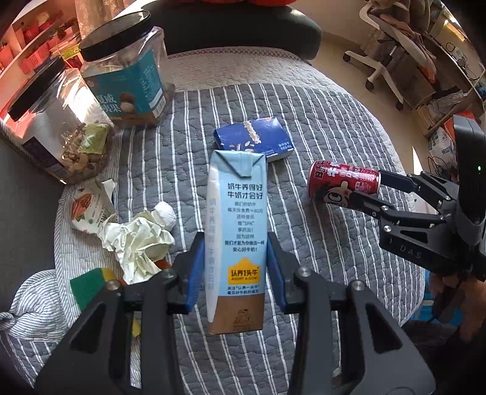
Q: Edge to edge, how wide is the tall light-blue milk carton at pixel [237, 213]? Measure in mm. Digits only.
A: 37
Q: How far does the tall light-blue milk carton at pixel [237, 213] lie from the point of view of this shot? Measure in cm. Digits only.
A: 11.0
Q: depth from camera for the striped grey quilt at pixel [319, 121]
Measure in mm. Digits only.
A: 283
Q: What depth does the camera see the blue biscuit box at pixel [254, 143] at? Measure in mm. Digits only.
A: 227
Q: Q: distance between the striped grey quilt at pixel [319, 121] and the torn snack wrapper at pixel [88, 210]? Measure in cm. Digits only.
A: 37.5
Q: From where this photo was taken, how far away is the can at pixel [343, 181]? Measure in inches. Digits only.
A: 7.3
